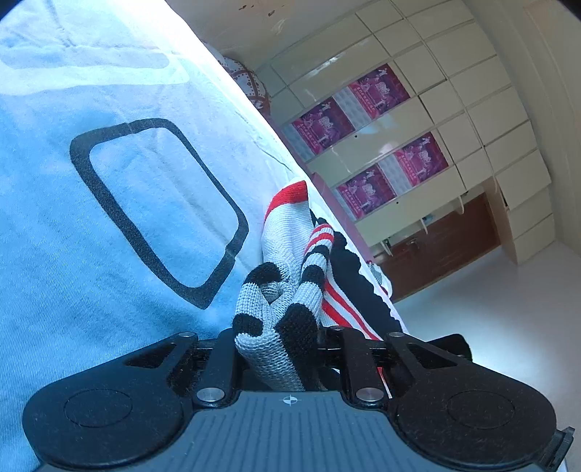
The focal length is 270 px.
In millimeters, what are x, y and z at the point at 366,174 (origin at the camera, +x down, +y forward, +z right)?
(-740, 2461, 717)

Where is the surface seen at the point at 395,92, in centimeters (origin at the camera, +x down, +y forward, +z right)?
(-144.8, 203.2, 95.1)

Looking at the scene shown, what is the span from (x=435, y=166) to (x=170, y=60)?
8.770 feet

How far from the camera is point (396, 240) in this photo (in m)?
3.210

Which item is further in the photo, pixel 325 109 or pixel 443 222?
pixel 443 222

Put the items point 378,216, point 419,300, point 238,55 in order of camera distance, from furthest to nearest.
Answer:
point 419,300 → point 378,216 → point 238,55

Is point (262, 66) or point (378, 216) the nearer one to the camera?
point (262, 66)

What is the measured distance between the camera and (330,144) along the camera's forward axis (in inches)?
93.54

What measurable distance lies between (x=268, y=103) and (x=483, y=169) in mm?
2183

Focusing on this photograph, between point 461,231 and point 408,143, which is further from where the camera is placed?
point 461,231

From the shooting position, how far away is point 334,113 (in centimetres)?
223.1

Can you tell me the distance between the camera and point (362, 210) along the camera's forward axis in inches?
103.72

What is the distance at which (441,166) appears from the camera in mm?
2281

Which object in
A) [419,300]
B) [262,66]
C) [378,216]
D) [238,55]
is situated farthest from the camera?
[419,300]

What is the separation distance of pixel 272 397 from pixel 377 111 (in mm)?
2595

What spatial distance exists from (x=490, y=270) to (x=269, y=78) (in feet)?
11.168

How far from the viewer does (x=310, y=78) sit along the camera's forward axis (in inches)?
82.53

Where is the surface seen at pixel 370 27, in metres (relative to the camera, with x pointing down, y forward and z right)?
(-2.021, 1.750, 0.717)

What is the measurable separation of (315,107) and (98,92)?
8.136 feet

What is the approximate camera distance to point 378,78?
6.554 ft

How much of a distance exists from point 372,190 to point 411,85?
1112 millimetres

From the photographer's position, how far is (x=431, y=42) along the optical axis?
5.573ft

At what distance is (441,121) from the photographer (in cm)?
207.0
